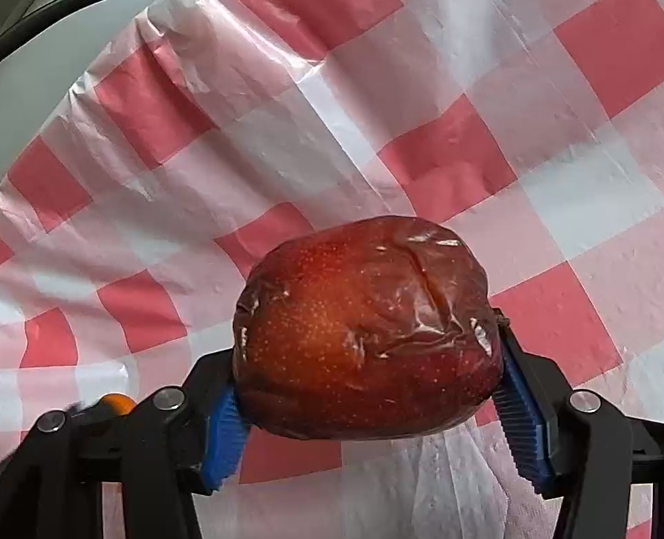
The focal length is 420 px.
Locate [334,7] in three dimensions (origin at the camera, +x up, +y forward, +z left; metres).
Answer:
(0.109, 0.153, 0.001)

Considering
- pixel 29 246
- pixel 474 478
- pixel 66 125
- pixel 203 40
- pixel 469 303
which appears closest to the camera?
pixel 469 303

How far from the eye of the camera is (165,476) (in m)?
0.062

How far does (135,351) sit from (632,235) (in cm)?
31.8

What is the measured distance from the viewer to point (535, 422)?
0.072 m

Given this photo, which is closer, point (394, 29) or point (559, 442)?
point (559, 442)

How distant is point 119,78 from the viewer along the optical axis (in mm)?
172

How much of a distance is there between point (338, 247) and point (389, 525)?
0.103 metres

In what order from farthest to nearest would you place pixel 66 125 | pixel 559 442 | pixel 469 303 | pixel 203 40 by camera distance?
1. pixel 66 125
2. pixel 203 40
3. pixel 469 303
4. pixel 559 442

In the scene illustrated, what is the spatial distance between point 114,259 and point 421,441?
21.8 centimetres

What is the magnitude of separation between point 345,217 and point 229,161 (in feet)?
0.226

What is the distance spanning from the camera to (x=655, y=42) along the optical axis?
13.7cm

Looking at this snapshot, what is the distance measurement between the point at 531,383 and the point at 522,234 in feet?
0.385

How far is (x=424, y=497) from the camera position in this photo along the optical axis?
0.131 meters

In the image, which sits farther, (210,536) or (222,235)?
(222,235)

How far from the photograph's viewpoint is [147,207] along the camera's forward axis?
0.225 meters

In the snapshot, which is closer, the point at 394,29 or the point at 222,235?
the point at 394,29

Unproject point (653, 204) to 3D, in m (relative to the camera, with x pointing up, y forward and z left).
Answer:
(0.024, 0.144, -0.139)

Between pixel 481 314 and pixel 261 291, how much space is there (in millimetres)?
51

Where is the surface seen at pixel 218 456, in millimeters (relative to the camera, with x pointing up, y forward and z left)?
(-37, 75, 23)

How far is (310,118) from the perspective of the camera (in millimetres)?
185

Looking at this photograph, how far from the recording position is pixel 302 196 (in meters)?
0.220

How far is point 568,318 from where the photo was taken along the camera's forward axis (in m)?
0.142
